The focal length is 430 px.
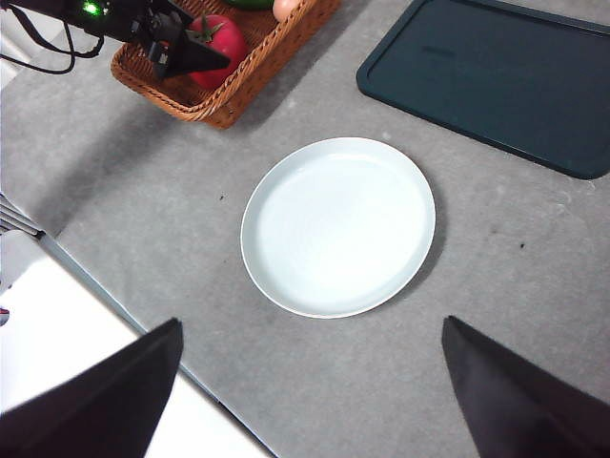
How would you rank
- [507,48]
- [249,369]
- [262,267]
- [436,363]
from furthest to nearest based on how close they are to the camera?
[507,48]
[262,267]
[249,369]
[436,363]

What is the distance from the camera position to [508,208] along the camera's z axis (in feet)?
1.23

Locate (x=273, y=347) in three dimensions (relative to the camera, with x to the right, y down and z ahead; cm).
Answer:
(-3.5, 10.7, 38.5)

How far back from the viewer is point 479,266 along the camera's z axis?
362mm

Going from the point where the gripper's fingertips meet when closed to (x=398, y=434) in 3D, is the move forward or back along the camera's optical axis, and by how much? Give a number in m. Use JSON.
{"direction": "forward", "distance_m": 0.204}

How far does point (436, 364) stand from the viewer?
0.34 metres

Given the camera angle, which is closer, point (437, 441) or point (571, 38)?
point (437, 441)

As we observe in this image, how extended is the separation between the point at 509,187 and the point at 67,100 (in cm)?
60.4

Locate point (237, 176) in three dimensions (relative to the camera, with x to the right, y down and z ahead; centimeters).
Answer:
(-8.3, -5.7, 47.8)

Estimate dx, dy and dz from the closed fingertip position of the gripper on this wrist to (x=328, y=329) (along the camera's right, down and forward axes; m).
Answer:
(0.013, 0.060, 0.253)

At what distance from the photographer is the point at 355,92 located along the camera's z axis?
479mm

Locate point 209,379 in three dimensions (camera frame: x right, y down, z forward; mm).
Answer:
(-93, 137, 389)

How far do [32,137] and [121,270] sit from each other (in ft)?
0.97

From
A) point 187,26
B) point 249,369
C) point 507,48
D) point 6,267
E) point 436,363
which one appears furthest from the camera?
point 6,267

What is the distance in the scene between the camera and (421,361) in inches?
13.57

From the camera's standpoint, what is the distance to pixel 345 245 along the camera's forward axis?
1.318 ft

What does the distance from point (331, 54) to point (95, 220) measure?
34.2 centimetres

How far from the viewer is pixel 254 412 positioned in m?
0.36

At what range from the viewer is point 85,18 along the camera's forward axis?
0.39 meters

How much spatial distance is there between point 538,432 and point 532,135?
371 mm

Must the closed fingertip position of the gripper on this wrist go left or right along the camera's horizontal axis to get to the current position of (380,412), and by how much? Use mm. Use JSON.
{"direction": "right", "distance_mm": 52}

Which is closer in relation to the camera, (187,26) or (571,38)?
(571,38)

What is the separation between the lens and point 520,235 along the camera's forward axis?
14.29 inches

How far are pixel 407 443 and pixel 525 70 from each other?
0.36 metres

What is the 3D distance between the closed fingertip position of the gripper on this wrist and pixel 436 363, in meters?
0.25

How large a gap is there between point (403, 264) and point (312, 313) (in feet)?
0.30

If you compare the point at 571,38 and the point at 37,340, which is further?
the point at 37,340
